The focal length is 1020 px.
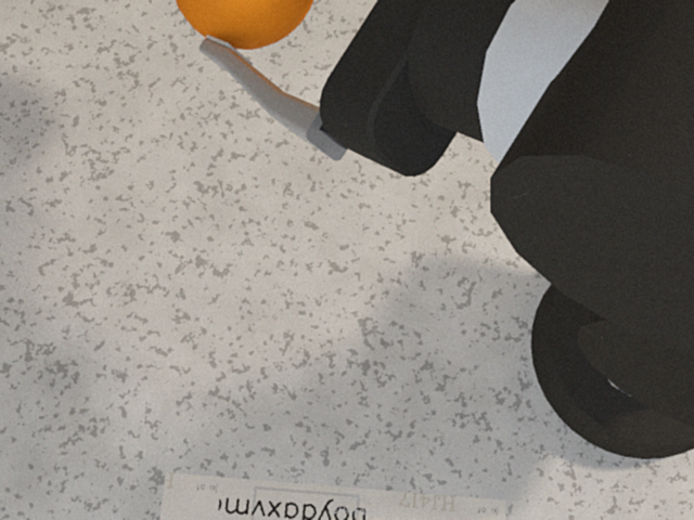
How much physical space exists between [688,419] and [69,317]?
0.379 metres

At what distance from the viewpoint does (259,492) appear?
2.044 ft

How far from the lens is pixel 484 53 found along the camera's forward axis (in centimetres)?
37.0

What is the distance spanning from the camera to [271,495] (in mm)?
623

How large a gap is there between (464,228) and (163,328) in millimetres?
210

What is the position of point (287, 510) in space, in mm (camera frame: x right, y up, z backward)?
(-36, -153, -620)

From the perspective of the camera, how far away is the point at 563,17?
1.118 ft

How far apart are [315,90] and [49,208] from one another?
0.647 feet

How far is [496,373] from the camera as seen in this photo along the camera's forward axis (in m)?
0.655

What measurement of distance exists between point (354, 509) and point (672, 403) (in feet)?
0.666

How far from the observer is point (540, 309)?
649 millimetres

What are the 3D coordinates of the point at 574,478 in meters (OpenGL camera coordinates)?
(0.143, -0.137, -0.636)

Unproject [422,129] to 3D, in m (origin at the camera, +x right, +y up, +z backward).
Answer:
(0.031, 0.055, -0.425)

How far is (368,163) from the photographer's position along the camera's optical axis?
0.698 m

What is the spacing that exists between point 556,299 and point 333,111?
0.268m

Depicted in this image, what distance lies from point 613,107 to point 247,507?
407 millimetres

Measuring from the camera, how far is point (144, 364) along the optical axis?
64.5 centimetres

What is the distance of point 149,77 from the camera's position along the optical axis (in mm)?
710
